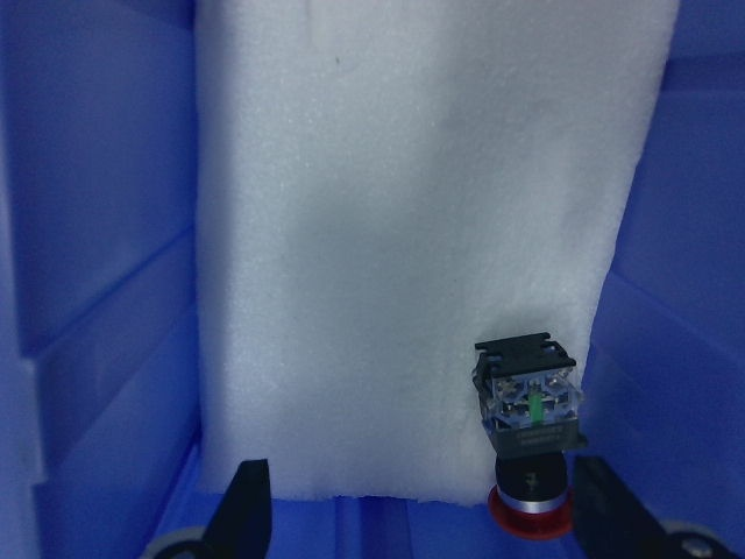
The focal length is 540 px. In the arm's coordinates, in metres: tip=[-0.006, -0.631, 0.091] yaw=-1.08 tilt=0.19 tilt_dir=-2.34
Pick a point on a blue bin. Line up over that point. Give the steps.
Blue bin: pixel (99, 383)
Going straight down, the gripper lands at: (393, 358)
Error right in the image ≈ -0.093 m
Error up in the image ≈ 0.027 m (measured in the arm's xy plane; from this camera angle, the point appears below the landing spot)
Image right, in the arm's axes = (cos(yaw), sin(yaw)) = (cos(-1.08), sin(-1.08)) = (0.471, -0.882)
Image up, in the arm's axes = (-sin(yaw), cos(yaw)) = (0.882, 0.471)
Move = error right × image right + error up × image up = -0.093 × (0.471, -0.882) + 0.027 × (0.882, 0.471) = (-0.020, 0.095) m
Goal = tip + move = (-0.006, -0.631) + (-0.020, 0.095) = (-0.026, -0.536) m
Length of the move = √((-0.020)² + 0.095²) = 0.097 m
Lined up already (within 0.02 m)? 0.097 ≥ 0.02, so no
